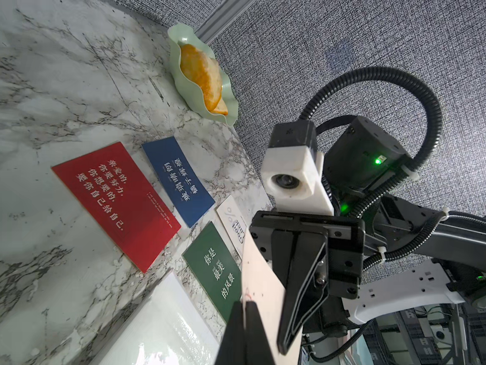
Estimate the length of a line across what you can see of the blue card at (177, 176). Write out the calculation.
Actual size ≈ 14.1 cm
Edges: (154, 141), (202, 215)
Size in the image = √((202 - 154)² + (215 - 141)²) = 88 px
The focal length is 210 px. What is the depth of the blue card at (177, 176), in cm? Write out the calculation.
Depth = focal length · actual size / size in the image = 210 · 14.1 / 88 = 33.6 cm
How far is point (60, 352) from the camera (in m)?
0.17
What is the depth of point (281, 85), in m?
0.65
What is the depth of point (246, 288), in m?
0.09
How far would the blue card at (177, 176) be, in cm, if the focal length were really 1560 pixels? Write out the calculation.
Depth = focal length · actual size / size in the image = 1560 · 14.1 / 88 = 250.0 cm
